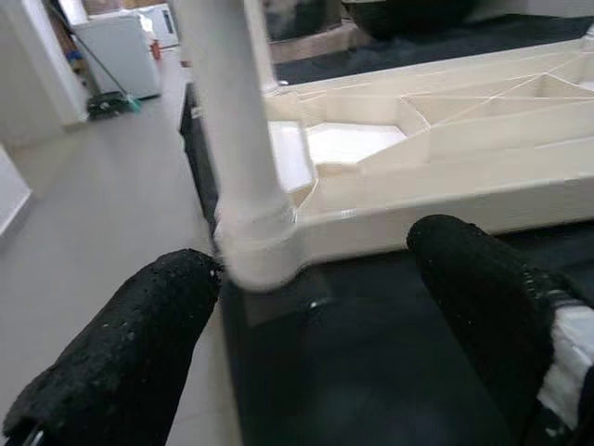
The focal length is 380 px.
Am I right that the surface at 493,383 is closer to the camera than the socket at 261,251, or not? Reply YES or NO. YES
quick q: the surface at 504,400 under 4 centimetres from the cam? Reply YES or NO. NO
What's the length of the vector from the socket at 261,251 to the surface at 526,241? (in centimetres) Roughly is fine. around 17 centimetres
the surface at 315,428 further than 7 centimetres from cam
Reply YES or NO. YES
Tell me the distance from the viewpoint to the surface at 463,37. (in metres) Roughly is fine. around 0.78 metres
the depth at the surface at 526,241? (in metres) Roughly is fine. around 0.24 metres
